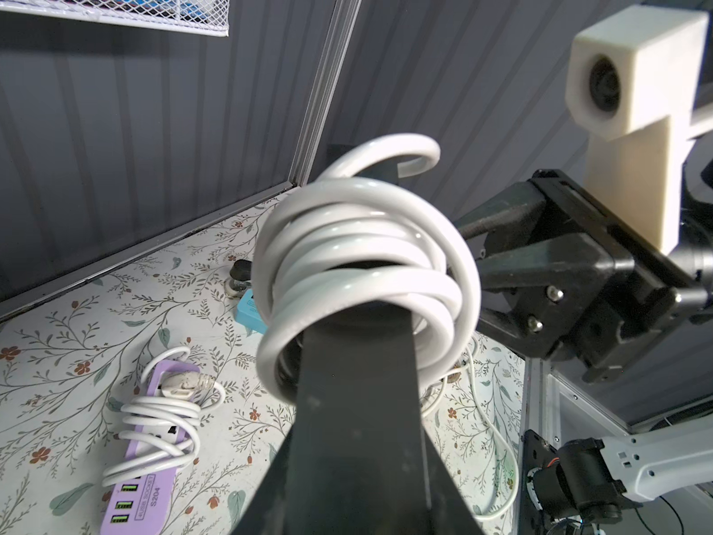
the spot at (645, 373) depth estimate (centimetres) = 63.5
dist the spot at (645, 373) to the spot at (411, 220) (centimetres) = 83.5
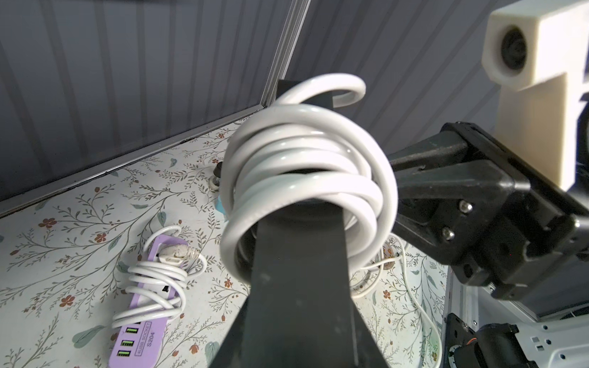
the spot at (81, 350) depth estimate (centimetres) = 31.0
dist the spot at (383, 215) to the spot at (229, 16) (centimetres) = 56.1
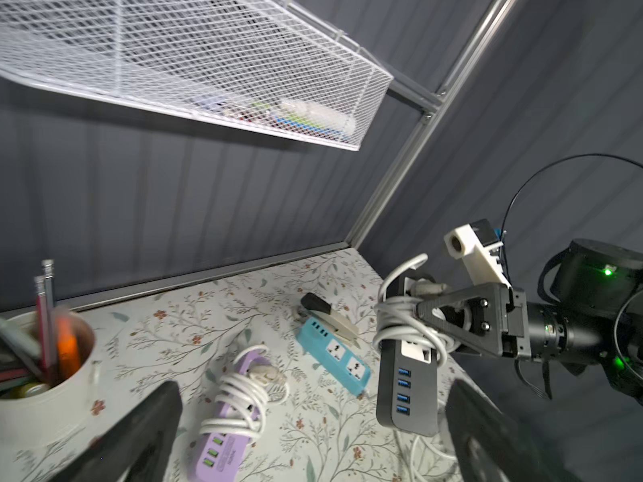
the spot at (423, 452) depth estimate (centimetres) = 49.9
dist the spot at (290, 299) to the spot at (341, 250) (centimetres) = 28.9
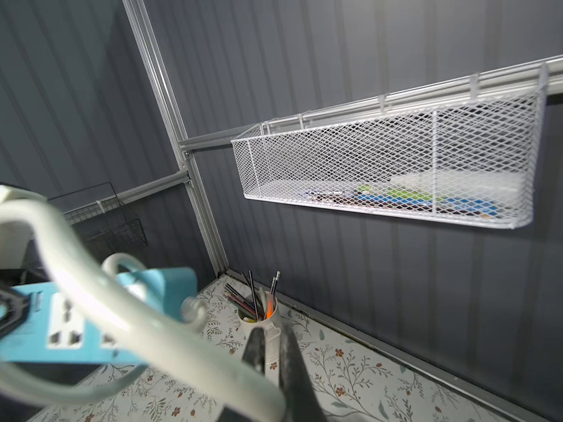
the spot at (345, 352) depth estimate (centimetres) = 51.4
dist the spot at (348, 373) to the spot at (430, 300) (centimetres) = 20.9
